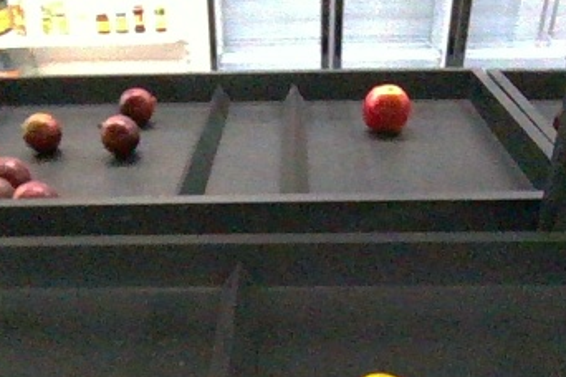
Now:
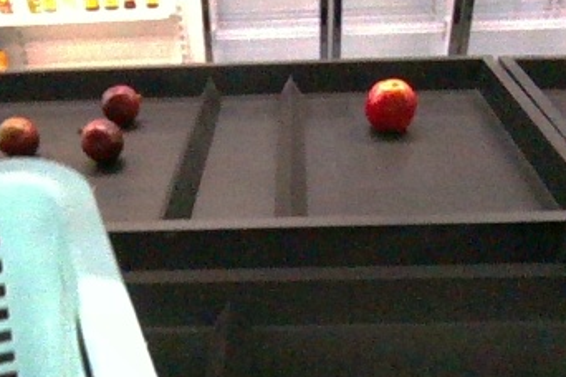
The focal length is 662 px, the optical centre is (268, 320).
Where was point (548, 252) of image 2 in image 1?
[526, 226]
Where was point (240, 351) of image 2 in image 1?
[249, 303]
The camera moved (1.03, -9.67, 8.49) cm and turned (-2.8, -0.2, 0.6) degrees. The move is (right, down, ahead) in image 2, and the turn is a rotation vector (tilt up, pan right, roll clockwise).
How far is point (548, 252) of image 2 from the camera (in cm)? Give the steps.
In image 1: (526, 226)
Lens distortion: small
Without the rotation = (526, 226) rotated by (2.8, 0.2, -0.6) degrees = (530, 190)
Disparity in y = 190 - 252 = -62 px
Pixels from centre = 190 - 320 = -130 px
Depth = (focal length · move down - pixels from centre · move ahead) / disparity = (662 · (-9.67) - (-130) · 8.49) / (-62) = (-6401.54 - (-1103.7)) / (-62) = -5297.84 / (-62) = 85.4 cm
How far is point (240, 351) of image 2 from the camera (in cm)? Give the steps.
In image 1: (249, 303)
Lens distortion: small
Without the rotation = (249, 303) rotated by (2.8, 0.2, -0.6) degrees = (251, 271)
Disparity in y = 271 - 351 = -80 px
Pixels from centre = 271 - 320 = -49 px
Depth = (focal length · move down - pixels from centre · move ahead) / disparity = (662 · (-9.67) - (-49) · 8.49) / (-80) = (-6401.54 - (-416.01)) / (-80) = -5985.53 / (-80) = 74.8 cm
